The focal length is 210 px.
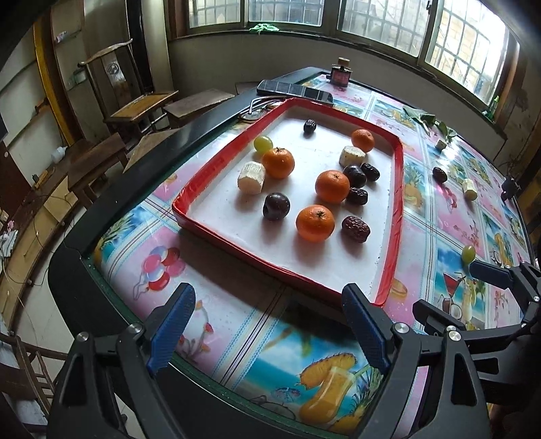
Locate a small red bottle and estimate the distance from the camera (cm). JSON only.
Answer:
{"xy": [341, 73], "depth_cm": 44.2}

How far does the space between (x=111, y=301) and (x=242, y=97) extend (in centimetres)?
41.1

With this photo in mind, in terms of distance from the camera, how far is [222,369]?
0.411 ft

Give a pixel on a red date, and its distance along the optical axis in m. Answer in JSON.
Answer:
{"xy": [440, 173], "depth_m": 0.254}

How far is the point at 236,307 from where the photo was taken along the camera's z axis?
15.3cm

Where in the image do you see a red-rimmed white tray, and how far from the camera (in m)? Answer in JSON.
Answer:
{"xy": [393, 215], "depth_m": 0.199}

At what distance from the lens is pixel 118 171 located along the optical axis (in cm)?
125.6

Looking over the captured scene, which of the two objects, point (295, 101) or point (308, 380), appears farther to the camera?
point (295, 101)

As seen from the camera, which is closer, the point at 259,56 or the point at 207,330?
the point at 207,330

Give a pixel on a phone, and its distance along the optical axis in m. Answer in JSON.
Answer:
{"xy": [293, 92], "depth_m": 0.372}

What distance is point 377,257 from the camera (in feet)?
0.604

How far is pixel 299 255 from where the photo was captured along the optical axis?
7.20 inches

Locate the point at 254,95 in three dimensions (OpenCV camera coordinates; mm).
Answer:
(-30, -276, 368)

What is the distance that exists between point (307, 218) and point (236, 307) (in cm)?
9.3

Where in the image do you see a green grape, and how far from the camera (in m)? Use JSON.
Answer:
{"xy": [262, 144], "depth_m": 0.244}

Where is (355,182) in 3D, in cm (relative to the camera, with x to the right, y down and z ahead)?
(9.8, -5.2, 21.6)

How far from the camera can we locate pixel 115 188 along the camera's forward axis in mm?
217

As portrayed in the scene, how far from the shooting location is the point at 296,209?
8.23 inches

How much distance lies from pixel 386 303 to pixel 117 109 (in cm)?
174.6

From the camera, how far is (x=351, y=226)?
18.4 cm

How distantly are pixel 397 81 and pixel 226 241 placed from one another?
4.446 feet

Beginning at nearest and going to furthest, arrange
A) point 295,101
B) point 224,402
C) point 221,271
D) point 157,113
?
point 224,402 → point 221,271 → point 295,101 → point 157,113
